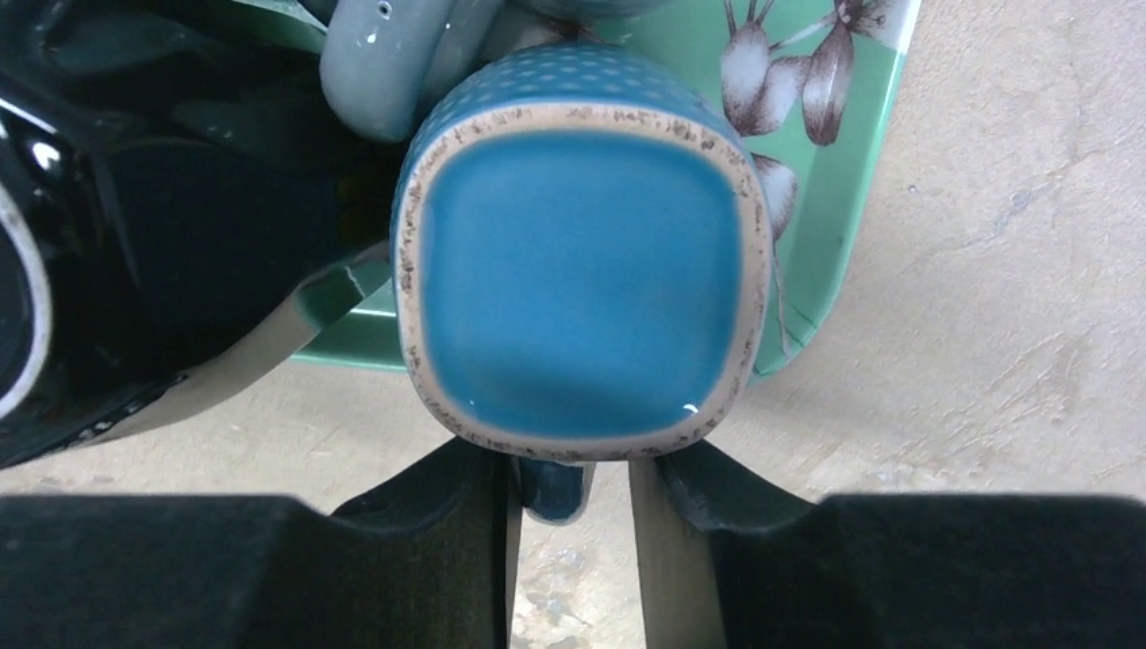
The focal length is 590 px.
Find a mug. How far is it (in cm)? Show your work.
Position in the image: (583, 233)
Opposite edges: (393, 263), (771, 241)
Size in pixels = √((771 - 393)² + (263 - 241)²) = 379 px
True size ≈ 5.1 cm
Distance = focal length · true size / size in pixels = 590 · 5.1 / 379 = 7.9 cm
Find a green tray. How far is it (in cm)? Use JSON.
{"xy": [679, 34], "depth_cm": 16.3}
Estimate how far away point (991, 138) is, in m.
0.179
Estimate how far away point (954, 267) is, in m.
0.193
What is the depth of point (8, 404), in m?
0.073
